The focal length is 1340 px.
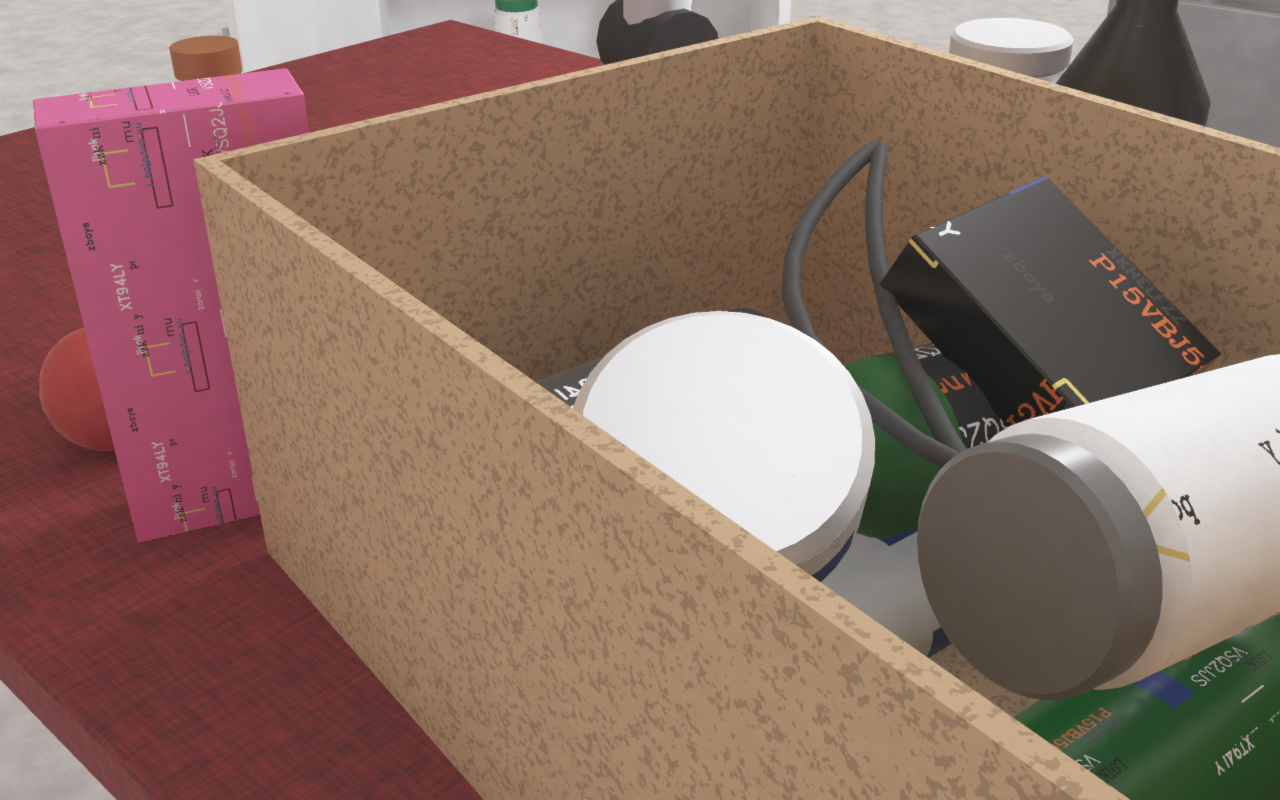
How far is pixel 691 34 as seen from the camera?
0.838 m

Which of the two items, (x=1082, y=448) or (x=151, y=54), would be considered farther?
(x=151, y=54)

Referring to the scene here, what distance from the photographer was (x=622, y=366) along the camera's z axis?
378mm

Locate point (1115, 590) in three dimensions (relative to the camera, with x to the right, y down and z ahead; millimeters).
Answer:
(103, 41, 289)

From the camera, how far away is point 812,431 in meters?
0.366

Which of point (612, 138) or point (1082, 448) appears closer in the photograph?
point (1082, 448)

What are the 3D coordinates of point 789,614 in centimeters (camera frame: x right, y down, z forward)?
(2.9, 4.2, 26.0)

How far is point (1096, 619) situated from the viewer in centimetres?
29.4

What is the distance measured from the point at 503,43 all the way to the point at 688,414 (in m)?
0.904

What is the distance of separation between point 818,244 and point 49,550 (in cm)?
37.7

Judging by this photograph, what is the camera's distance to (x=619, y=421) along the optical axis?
0.369 meters

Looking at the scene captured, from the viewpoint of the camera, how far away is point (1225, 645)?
39.3 centimetres

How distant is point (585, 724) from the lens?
353 millimetres

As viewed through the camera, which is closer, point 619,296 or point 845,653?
point 845,653

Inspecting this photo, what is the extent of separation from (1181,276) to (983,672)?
24.4cm

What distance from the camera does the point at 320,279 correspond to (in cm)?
40.5

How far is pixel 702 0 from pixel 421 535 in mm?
1858

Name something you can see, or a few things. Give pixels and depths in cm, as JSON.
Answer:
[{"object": "can", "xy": [745, 426], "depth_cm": 36.7}, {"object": "box", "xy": [1042, 306], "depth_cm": 43.1}]
